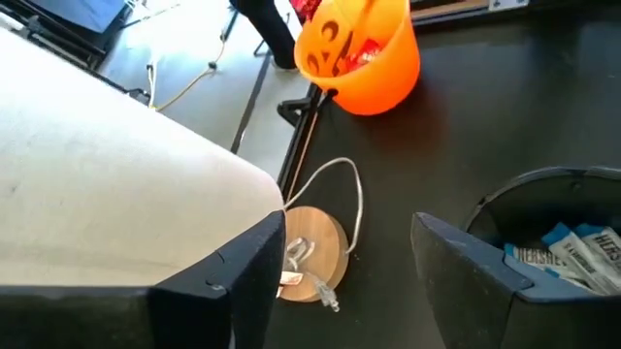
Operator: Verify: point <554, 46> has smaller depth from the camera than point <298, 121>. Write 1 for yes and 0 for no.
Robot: 1
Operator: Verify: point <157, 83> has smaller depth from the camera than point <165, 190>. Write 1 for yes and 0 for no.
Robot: 0
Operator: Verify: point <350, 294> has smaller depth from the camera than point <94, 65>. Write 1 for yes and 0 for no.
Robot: 1
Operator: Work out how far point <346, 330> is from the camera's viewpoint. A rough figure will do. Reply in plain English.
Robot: From the viewpoint of this photo, point <346, 330> is 41 centimeters away.
